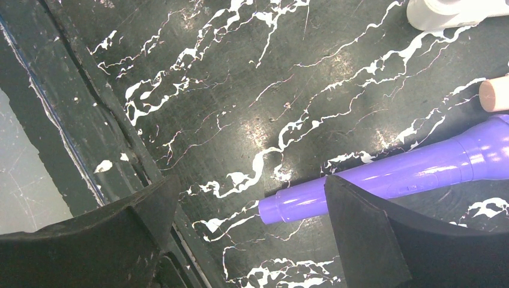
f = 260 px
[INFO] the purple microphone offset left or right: 6.2 in to the right
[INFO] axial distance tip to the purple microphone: 1.2 in
